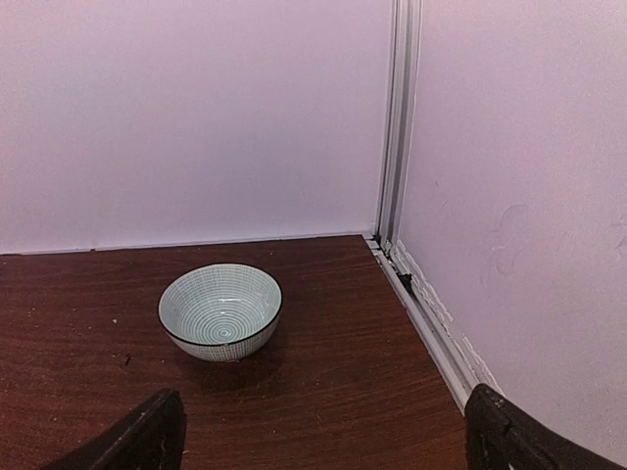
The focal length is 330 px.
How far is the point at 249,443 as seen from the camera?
217 mm

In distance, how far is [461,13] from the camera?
0.933 ft

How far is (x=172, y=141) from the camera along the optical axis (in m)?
0.416

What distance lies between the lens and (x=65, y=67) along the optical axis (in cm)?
33.3

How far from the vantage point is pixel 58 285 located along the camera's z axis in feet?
1.172

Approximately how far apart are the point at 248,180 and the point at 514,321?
37.8 centimetres

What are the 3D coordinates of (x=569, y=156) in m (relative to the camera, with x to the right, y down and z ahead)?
(0.189, -0.058, 0.196)

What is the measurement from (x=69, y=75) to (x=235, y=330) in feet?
1.376

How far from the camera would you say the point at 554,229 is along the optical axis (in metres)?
0.219

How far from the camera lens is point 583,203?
18.8 centimetres

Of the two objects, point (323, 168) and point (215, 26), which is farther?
point (323, 168)

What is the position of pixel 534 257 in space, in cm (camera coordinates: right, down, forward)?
(18.5, 2.1, 24.3)

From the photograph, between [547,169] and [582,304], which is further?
[547,169]

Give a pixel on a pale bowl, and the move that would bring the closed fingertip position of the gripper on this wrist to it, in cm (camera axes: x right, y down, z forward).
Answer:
(220, 311), offset (-9.7, 2.2, 21.7)

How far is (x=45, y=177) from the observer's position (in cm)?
39.4

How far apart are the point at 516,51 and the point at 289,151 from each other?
12.41 inches

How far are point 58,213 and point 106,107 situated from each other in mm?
197

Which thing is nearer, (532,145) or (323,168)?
(532,145)
